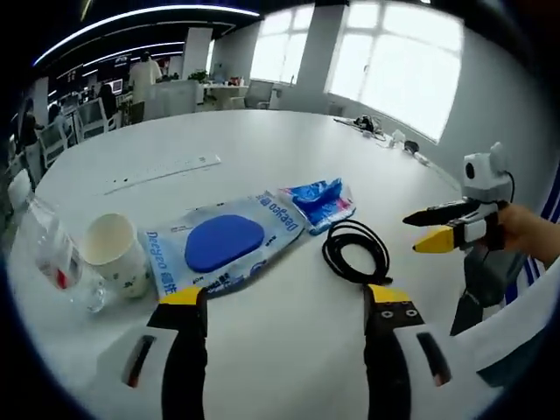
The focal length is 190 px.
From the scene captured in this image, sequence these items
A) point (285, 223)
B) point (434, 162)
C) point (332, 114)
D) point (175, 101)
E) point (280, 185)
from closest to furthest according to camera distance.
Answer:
point (285, 223) < point (280, 185) < point (175, 101) < point (434, 162) < point (332, 114)

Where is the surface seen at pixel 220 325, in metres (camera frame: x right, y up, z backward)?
(-0.068, -0.122, -0.153)

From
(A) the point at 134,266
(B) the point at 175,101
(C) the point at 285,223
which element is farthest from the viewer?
(B) the point at 175,101

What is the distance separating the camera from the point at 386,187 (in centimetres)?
47.8

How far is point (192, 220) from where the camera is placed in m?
0.238

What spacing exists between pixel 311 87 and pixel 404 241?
112.16 inches

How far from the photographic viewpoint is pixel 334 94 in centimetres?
219.9

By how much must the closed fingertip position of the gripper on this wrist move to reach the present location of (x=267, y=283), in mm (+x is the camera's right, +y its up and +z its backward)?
(-20, -40, -81)

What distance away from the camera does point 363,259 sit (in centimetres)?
26.0

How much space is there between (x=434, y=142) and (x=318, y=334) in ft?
7.244

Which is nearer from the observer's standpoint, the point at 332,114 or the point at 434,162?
the point at 434,162

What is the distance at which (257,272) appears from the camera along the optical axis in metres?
0.215

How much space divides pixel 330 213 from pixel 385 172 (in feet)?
1.281

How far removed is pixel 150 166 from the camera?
341mm

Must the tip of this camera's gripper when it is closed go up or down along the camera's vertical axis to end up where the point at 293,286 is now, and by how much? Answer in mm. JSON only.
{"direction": "down", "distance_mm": 44}

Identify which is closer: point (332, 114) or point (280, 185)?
point (280, 185)

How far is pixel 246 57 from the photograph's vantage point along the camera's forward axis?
340.8 centimetres

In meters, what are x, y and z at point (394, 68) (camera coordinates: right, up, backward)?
(1.296, 1.668, -1.444)

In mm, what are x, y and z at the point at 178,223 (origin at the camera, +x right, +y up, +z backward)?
(-151, -22, -226)

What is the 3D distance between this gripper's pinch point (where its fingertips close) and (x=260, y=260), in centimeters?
8.8

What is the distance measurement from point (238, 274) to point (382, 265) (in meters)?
0.205

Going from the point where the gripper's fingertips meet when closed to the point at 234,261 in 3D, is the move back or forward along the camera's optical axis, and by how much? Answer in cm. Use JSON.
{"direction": "forward", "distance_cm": 8.0}

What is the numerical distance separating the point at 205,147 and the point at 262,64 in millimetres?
4021

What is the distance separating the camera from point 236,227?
0.798 ft

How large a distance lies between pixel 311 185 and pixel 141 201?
340 mm

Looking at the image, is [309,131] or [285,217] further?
[309,131]

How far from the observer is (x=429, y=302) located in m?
0.203
